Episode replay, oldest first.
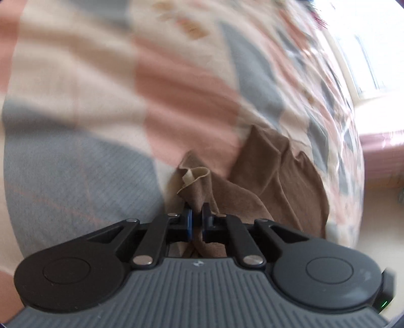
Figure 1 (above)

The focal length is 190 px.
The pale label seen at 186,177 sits 17.0 cm from the camera.
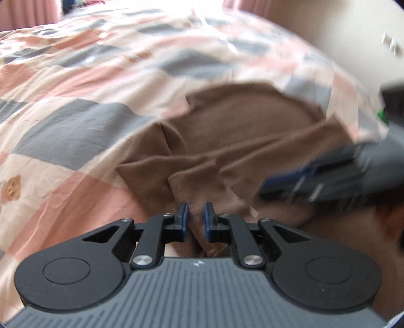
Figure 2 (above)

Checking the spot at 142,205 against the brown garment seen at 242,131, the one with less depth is the spot at 142,205.
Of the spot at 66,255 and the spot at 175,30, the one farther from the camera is the spot at 175,30.
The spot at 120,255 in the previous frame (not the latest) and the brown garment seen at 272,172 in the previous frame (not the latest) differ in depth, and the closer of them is the spot at 120,255 in the previous frame (not the latest).
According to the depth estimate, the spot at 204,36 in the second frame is 48.7 cm from the camera.
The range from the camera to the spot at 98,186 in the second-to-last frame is 12.3 cm.
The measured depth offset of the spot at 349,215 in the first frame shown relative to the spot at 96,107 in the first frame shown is 41.6 cm.
